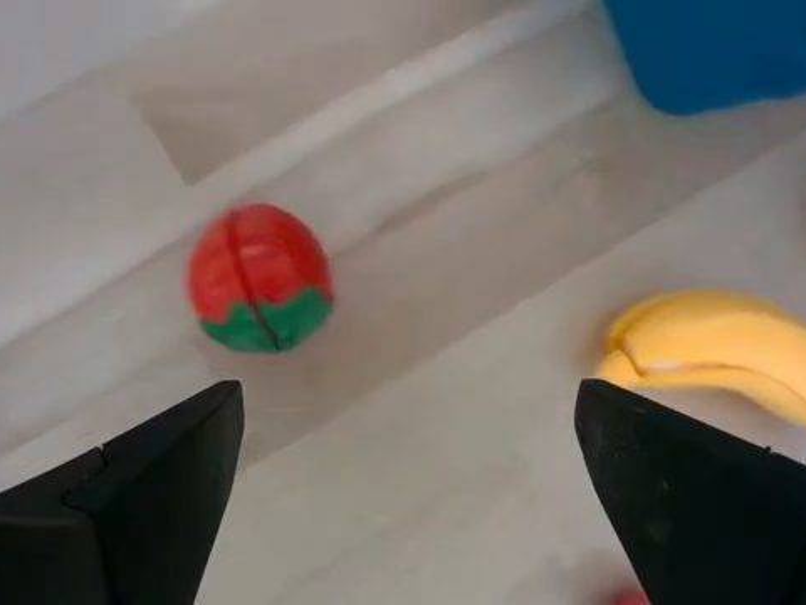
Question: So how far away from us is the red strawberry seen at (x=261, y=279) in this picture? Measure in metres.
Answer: Close to 0.138 metres.

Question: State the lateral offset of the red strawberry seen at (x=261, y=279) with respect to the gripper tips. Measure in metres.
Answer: That's 0.032 metres to the left.

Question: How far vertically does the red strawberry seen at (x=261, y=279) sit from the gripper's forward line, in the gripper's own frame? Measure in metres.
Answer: About 0.015 metres up.

